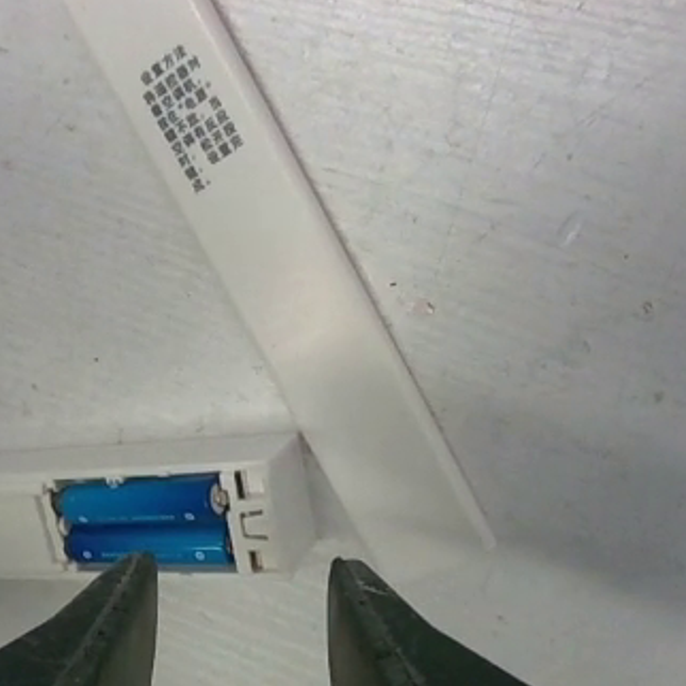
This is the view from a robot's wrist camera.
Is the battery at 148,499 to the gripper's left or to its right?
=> left
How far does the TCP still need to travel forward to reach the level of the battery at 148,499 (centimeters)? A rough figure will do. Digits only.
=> 4
